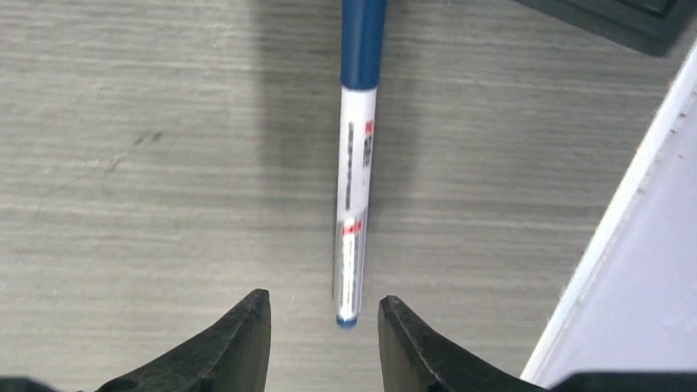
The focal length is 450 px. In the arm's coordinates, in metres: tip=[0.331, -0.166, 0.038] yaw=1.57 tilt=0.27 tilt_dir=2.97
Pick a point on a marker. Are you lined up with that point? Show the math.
Marker: pixel (355, 211)
Where the gripper would land: (320, 251)
Gap right in the image: about 0.012 m
Gap up in the image: about 0.023 m
Image right, in the arm's axes = (cos(yaw), sin(yaw)) = (cos(1.57), sin(1.57)) = (0.001, 1.000)
Image up, in the arm's axes = (-sin(yaw), cos(yaw)) = (-1.000, 0.001)
Move = gap right * image right + gap up * image up = 0.012 * (0.001, 1.000) + 0.023 * (-1.000, 0.001) = (-0.023, 0.012) m
New position = tip + move = (0.331, -0.166) + (-0.023, 0.012) = (0.308, -0.154) m
Length of the move = sqrt((-0.023)^2 + 0.012^2) = 0.026 m
Lined up (within 0.02 m)? 0.026 >= 0.02, so no
